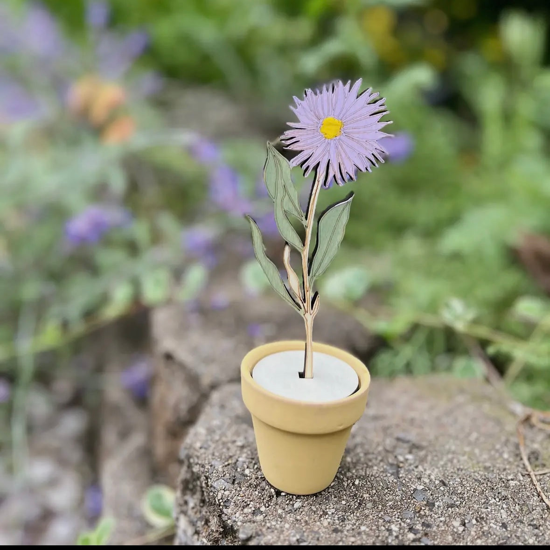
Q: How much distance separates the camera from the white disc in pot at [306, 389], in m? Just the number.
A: 0.300
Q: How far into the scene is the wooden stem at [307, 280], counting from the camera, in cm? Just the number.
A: 31.1
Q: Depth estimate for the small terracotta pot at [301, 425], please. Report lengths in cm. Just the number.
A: 28.6
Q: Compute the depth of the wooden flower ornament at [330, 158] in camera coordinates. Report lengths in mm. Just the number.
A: 292
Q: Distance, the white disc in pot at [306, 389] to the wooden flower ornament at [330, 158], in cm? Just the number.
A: 8.6
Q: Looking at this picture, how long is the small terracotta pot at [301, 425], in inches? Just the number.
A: 2.2
